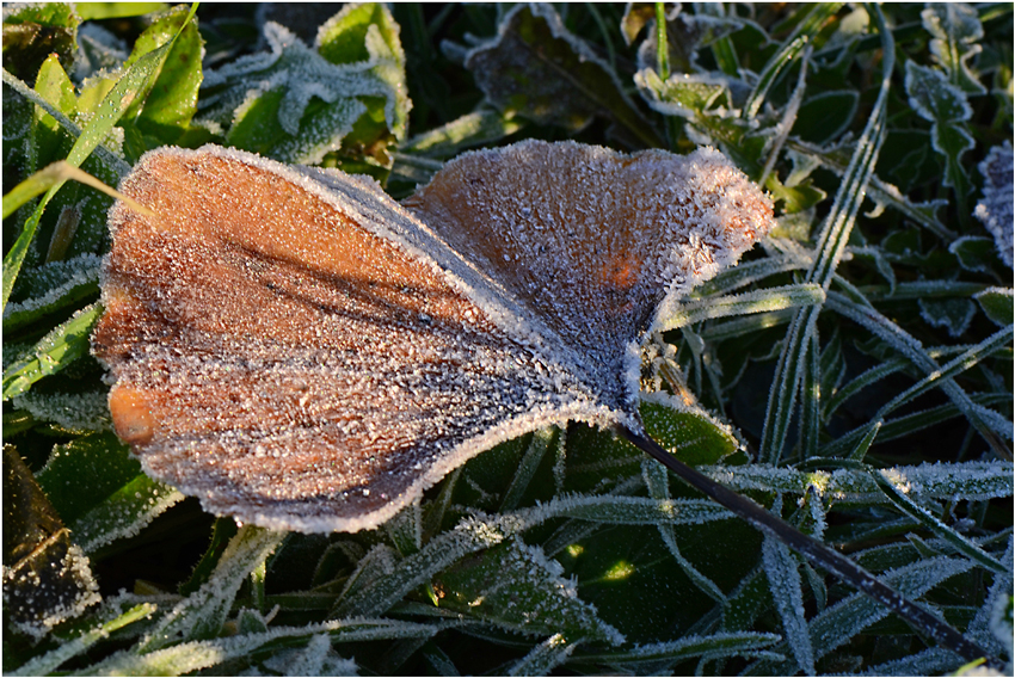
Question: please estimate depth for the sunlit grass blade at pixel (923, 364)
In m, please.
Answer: 0.112

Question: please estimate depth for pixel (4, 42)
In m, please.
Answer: 0.103

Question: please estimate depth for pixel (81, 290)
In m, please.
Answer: 0.093

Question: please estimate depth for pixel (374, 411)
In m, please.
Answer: 0.084

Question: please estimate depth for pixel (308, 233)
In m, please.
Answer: 0.089

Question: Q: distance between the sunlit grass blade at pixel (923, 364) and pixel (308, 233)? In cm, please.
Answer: 6.4

